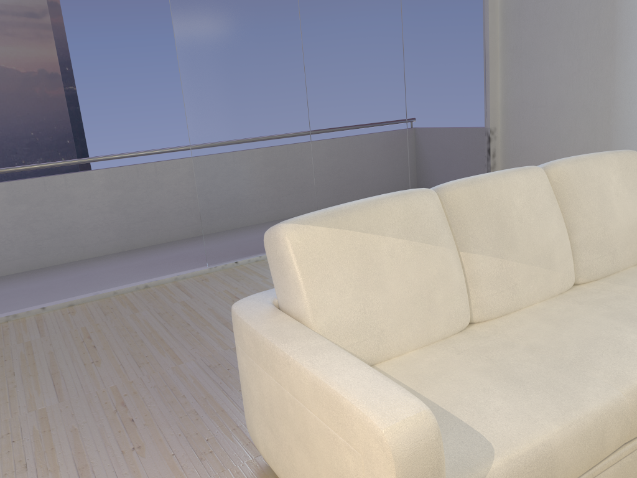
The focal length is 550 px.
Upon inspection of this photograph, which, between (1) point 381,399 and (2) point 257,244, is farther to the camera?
(2) point 257,244

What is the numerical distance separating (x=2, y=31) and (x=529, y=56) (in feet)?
25.9

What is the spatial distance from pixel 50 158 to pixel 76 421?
8368 millimetres

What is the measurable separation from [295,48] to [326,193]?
1163 mm

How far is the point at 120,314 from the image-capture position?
11.3 feet

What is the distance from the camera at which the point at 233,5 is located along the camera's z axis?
394cm

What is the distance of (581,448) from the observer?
1348mm

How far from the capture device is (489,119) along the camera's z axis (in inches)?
212

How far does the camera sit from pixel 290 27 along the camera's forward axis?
4189mm

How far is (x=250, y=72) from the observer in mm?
4085

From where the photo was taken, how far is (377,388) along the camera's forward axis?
119 centimetres

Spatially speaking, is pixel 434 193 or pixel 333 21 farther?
pixel 333 21

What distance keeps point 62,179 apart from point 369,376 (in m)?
4.07

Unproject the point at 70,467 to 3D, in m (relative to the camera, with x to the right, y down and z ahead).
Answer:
(-0.88, 0.81, 1.96)

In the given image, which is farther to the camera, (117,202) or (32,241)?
(117,202)

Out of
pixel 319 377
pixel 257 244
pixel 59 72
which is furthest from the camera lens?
pixel 59 72

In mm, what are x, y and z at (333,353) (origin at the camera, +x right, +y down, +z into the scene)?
(36, 284, 1365)

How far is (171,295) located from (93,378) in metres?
1.12

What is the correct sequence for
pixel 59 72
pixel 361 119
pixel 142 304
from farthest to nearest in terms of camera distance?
pixel 59 72
pixel 361 119
pixel 142 304

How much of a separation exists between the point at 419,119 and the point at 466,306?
3373 millimetres

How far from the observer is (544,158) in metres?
5.10

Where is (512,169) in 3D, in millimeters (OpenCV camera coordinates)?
(747, -267, 2120)

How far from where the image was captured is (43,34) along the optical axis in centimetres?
935
